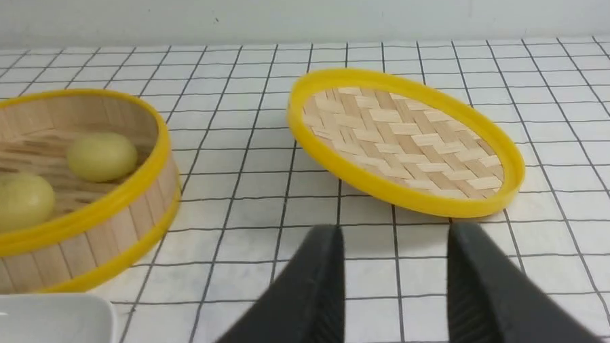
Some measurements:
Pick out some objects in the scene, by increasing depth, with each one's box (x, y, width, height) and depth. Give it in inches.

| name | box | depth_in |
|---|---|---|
| potato | [66, 132, 72, 51] | 20.4 |
| yellow rimmed woven lid | [288, 69, 237, 149] | 22.8 |

